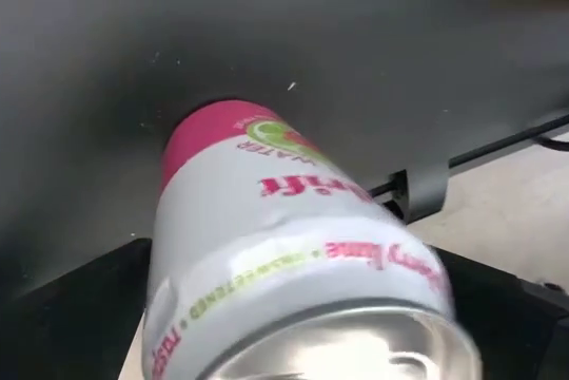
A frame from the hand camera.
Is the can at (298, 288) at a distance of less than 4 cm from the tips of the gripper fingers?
No
